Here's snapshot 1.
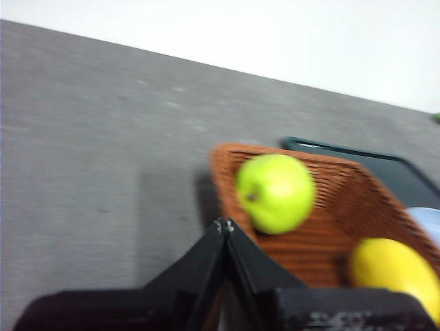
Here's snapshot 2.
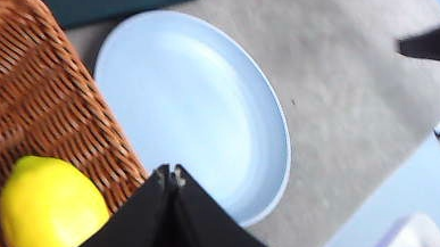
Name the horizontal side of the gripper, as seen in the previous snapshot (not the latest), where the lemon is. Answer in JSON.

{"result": "right"}

